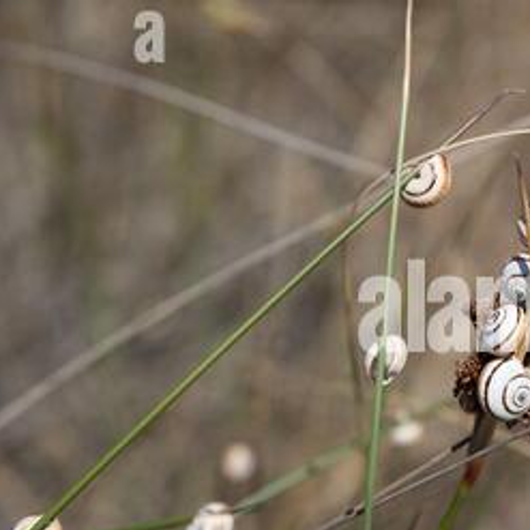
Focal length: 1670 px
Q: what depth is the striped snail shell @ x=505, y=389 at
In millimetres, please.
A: 381
